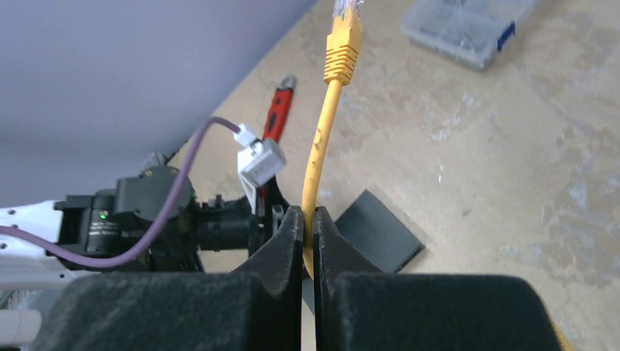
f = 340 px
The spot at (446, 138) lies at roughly 429 mm from the camera.
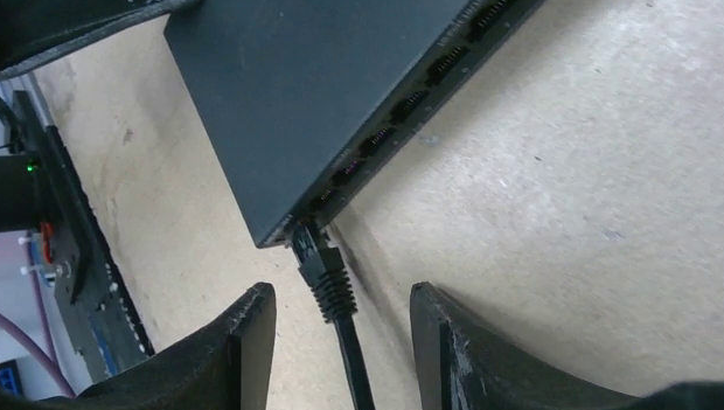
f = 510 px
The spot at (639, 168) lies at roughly 108 mm from the camera.
